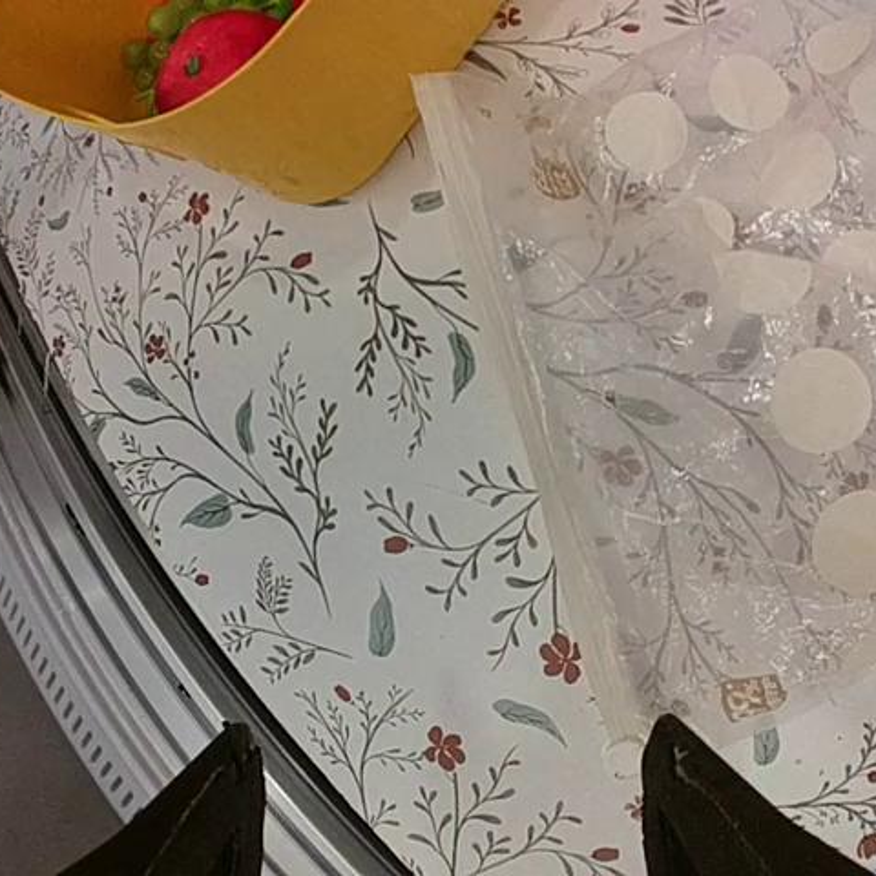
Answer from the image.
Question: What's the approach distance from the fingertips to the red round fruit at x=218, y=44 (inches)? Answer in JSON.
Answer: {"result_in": 8}

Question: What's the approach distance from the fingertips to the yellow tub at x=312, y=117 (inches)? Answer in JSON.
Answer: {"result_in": 6}

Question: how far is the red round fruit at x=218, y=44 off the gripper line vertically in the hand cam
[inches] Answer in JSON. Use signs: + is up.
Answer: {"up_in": 6}

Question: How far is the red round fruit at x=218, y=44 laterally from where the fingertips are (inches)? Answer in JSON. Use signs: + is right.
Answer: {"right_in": -4}

